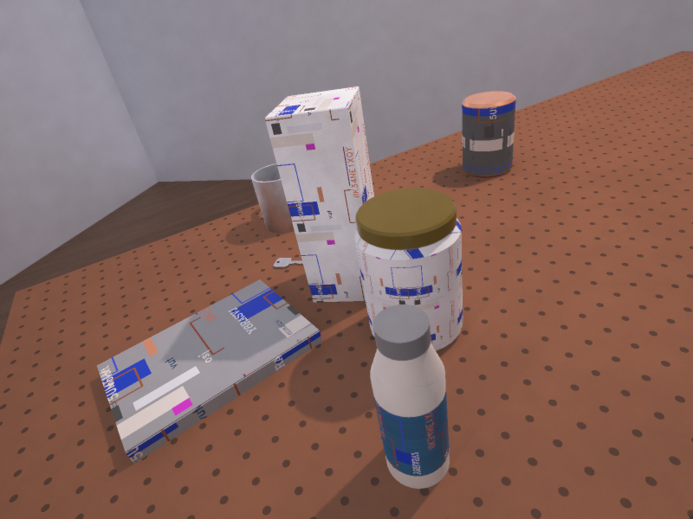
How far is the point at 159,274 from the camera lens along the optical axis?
560 mm

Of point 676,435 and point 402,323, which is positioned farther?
point 676,435

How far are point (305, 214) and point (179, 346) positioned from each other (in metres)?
0.177

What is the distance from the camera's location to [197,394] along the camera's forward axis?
35.4cm

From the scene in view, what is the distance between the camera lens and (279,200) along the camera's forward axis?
57.2 cm

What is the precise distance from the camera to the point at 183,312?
481 mm

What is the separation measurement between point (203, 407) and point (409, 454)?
18.0 cm

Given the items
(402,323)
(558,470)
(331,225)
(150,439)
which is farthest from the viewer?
(331,225)

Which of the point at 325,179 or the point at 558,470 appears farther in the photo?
the point at 325,179

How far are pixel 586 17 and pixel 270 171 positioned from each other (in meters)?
2.417

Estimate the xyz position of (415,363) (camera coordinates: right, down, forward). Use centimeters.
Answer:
(3.6, 5.5, 22.3)

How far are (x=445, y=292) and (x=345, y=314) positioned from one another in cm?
12.9

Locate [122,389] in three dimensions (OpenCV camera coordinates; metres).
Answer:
(-0.198, 0.115, 0.373)

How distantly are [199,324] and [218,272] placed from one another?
0.119 metres

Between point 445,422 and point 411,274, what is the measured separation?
0.108 m

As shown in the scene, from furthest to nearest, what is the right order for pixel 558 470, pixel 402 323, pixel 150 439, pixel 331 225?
pixel 331 225 > pixel 150 439 > pixel 558 470 > pixel 402 323

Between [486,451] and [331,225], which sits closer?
[486,451]

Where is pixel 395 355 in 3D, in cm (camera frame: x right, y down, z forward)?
(2.5, 5.0, 22.0)

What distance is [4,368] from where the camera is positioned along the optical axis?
1.471 ft

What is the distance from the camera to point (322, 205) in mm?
387

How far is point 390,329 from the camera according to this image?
8.77 inches

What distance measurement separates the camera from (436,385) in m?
0.231

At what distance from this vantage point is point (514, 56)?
243.5 centimetres
